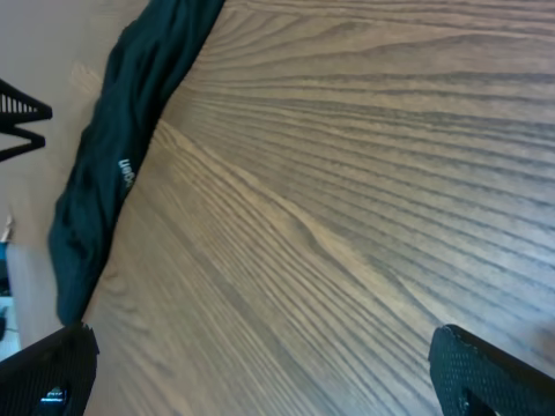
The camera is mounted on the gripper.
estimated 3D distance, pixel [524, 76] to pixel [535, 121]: 0.9 inches
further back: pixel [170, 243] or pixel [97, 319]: pixel [97, 319]
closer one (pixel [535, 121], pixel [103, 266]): pixel [535, 121]
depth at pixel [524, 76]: 6.5 inches
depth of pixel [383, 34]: 8.7 inches
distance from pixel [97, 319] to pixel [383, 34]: 15.0 inches
